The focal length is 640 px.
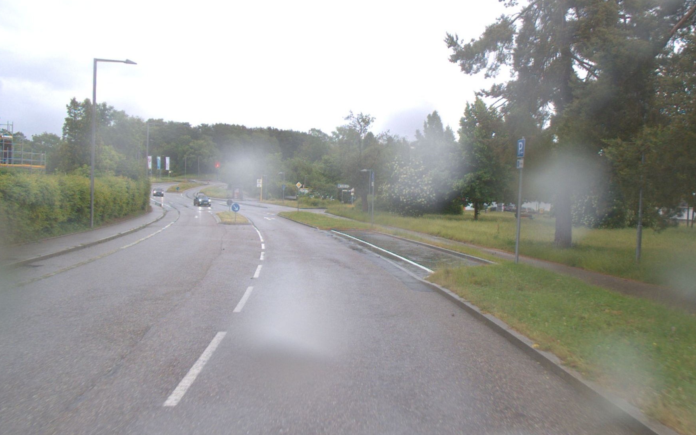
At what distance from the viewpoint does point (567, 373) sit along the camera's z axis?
5.79 m

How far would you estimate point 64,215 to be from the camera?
28.2 meters

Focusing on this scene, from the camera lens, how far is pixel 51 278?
13.5 metres

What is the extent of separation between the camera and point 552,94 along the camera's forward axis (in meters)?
22.0

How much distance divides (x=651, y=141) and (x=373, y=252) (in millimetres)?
10689

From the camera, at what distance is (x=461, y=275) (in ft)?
40.7

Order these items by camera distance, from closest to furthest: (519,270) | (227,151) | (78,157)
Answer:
1. (519,270)
2. (78,157)
3. (227,151)

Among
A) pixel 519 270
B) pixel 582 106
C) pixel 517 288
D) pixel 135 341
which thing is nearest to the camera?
pixel 135 341

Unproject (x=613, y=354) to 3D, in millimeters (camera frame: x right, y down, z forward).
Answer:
(2614, 1281, 6266)

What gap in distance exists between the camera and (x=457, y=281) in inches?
473

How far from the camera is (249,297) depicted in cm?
1087

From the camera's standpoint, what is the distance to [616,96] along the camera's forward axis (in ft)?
44.9

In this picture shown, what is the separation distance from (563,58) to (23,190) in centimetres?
1836

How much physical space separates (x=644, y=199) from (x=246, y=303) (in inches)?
475

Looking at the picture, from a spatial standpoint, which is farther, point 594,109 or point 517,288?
point 594,109

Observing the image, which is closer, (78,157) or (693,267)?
(693,267)

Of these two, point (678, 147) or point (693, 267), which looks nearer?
point (678, 147)

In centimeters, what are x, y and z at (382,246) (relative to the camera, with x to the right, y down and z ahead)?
(129, 105, 2407)

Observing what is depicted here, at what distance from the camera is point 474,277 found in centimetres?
1257

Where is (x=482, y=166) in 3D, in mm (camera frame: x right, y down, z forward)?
(10400, -3756, 49067)

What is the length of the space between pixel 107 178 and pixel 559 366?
41.4 metres

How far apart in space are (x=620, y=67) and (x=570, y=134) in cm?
177

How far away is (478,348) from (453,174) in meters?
45.1
